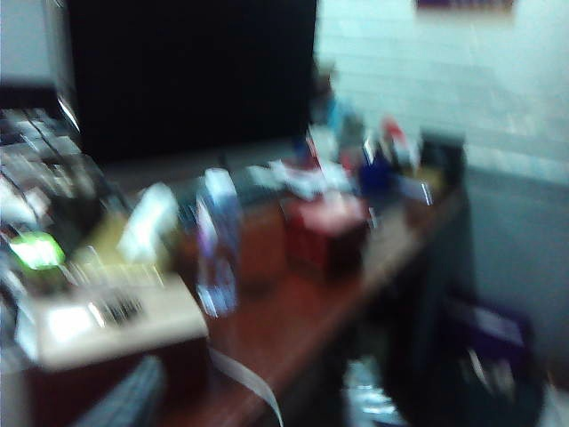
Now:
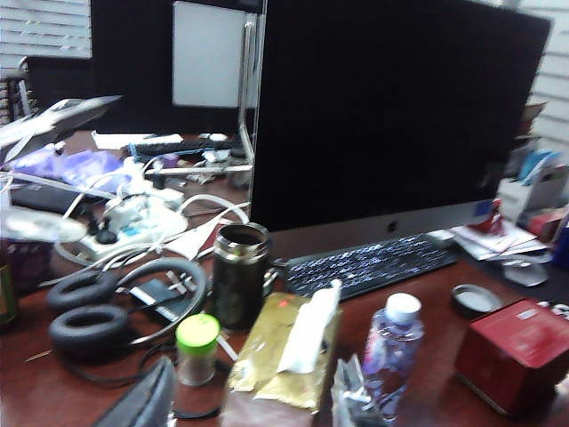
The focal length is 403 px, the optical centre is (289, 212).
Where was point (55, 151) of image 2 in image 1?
out of view
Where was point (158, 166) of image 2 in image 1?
out of view
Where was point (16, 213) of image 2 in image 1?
out of view
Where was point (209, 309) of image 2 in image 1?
hidden
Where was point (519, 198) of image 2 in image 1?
[328, 139]
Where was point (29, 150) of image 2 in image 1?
out of view
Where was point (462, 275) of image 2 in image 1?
[290, 198]
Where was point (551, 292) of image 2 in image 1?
hidden
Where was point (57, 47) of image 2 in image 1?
out of view
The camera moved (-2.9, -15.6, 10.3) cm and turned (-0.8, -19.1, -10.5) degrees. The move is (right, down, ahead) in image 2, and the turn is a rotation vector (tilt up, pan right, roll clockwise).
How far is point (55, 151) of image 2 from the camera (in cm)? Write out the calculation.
In image 1: out of view, so can't triangulate
Depth ≈ 102.4 cm
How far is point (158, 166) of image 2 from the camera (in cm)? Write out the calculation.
In image 1: out of view, so can't triangulate
Depth ≈ 106.9 cm
